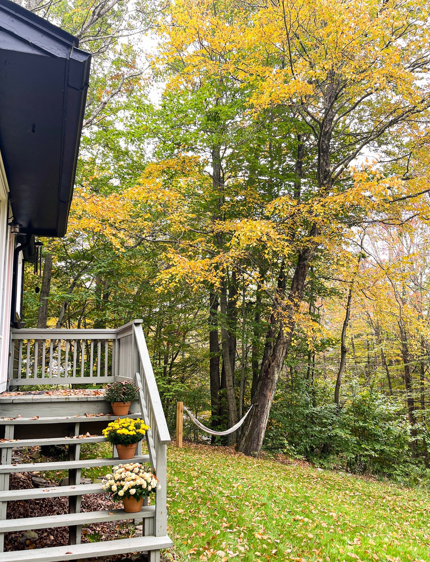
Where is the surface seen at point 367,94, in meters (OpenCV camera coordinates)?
(3.37, -4.13, 9.34)

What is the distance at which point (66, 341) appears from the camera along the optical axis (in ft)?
20.9

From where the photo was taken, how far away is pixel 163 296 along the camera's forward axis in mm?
14199

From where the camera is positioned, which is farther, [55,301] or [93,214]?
[55,301]

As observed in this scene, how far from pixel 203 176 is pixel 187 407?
8.58 m

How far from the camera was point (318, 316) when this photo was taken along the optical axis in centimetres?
1040

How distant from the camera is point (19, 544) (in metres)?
3.64

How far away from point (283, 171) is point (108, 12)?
5.94 m

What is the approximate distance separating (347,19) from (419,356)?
478 inches

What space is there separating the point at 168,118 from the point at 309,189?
446 cm

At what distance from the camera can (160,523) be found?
3.35 metres

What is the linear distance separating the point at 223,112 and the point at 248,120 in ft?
4.92

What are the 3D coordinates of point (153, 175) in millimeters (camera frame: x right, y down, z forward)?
(-1616, -2760, 10902)

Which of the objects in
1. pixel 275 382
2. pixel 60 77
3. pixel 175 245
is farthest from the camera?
pixel 175 245

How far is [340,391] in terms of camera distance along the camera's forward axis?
14724mm

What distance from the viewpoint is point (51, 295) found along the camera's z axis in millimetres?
12383

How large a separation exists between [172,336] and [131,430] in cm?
1094

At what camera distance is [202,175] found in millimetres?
12126

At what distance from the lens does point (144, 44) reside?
10468 mm

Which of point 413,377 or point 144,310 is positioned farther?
point 413,377

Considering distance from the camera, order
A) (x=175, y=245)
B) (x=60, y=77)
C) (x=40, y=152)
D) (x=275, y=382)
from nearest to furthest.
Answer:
(x=60, y=77) < (x=40, y=152) < (x=275, y=382) < (x=175, y=245)

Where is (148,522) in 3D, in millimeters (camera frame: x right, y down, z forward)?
(-540, 1966, 3376)
